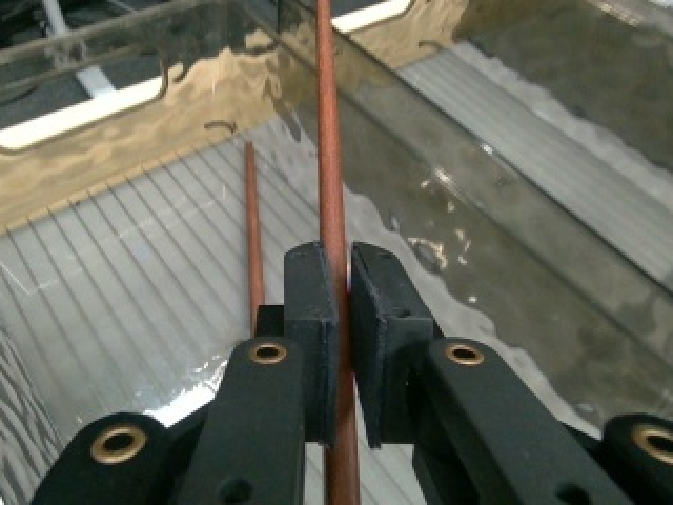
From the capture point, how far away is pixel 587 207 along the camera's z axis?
274mm

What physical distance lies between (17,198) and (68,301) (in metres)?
0.06

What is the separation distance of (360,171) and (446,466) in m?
0.14

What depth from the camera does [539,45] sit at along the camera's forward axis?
0.980 ft

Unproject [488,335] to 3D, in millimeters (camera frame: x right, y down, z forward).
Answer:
(59, 32, 183)

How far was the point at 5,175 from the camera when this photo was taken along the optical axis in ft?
0.65

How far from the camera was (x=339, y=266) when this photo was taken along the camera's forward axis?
101 millimetres

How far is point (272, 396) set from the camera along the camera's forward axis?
0.196 feet

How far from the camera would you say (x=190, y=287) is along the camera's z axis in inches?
8.03

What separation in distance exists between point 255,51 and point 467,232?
13.9 cm

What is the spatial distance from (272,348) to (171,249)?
0.16 meters

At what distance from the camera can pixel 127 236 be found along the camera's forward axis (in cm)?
21.3

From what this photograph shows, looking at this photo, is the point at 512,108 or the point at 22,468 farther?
the point at 512,108

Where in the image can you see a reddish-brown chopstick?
(331, 158)

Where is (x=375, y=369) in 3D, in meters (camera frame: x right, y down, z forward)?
(0.006, 0.020, 0.079)

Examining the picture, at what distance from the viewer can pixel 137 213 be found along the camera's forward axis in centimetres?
22.1

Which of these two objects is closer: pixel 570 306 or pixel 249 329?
pixel 570 306

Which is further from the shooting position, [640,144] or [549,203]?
[640,144]
